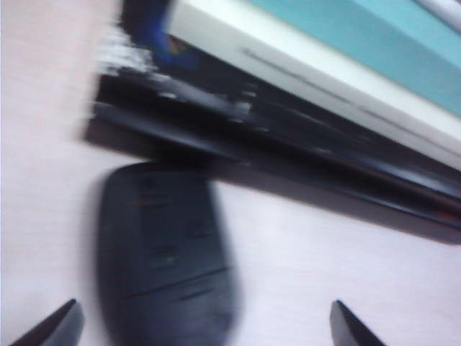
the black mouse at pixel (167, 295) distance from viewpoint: 5 inches.
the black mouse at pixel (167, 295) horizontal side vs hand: Left.
